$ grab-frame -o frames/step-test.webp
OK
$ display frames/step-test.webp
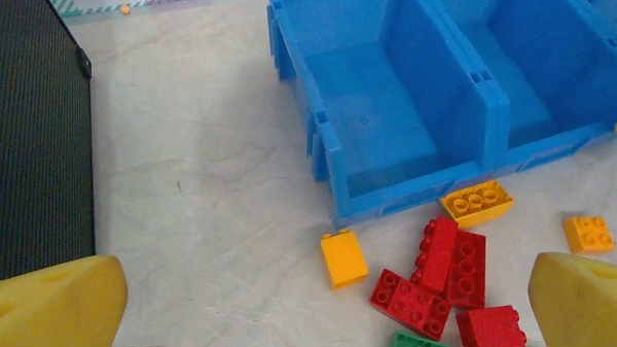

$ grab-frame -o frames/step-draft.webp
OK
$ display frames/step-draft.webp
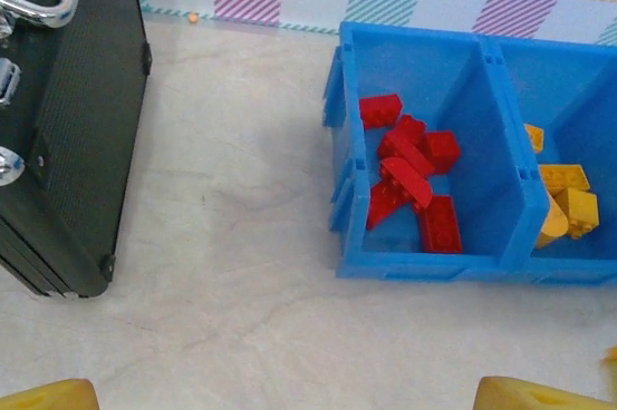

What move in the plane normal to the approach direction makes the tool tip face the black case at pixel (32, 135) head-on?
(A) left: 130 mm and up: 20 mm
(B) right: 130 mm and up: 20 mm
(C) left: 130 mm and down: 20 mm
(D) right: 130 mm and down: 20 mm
A
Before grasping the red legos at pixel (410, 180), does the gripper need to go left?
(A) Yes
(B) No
B
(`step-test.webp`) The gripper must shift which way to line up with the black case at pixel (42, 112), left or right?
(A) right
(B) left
B
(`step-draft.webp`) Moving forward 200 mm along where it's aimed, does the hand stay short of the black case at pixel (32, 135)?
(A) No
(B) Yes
A
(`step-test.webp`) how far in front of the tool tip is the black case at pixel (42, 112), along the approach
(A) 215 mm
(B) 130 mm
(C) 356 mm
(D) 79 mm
A
